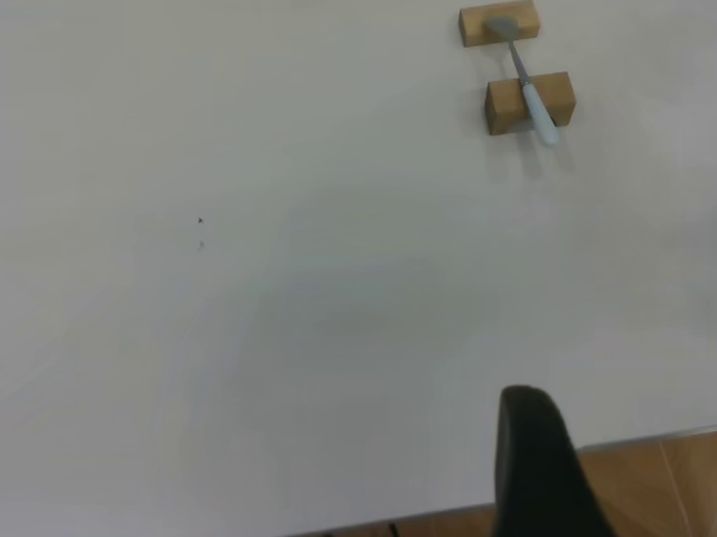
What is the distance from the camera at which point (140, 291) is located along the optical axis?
532 mm

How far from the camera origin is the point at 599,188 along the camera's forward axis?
544 mm

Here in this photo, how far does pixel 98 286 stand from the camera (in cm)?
53.6

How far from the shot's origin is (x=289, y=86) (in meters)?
0.608

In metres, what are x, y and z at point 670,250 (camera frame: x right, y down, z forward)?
(0.222, -0.013, 0.518)

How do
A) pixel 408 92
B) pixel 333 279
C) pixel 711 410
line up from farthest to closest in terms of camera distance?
1. pixel 408 92
2. pixel 333 279
3. pixel 711 410

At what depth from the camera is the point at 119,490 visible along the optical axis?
47.0 centimetres

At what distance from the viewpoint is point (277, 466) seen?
18.44 inches

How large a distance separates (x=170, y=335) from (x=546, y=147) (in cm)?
31.5

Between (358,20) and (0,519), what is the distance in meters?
0.468

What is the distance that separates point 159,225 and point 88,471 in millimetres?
184

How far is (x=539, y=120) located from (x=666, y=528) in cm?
115.3

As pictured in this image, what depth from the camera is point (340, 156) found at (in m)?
0.574

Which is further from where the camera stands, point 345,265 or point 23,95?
point 23,95

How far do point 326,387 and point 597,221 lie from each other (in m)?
0.232

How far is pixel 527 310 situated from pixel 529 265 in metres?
0.036

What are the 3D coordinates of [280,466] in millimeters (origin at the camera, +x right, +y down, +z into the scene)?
(-50, 127, 468)

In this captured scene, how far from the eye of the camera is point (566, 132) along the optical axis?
0.569 m

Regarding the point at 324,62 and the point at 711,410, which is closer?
the point at 711,410

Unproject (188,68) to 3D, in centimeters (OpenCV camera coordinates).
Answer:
(-14.3, -17.0, 62.4)

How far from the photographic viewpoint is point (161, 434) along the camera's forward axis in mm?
484

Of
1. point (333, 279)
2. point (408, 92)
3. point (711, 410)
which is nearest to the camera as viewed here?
point (711, 410)

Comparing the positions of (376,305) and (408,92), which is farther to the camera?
(408,92)
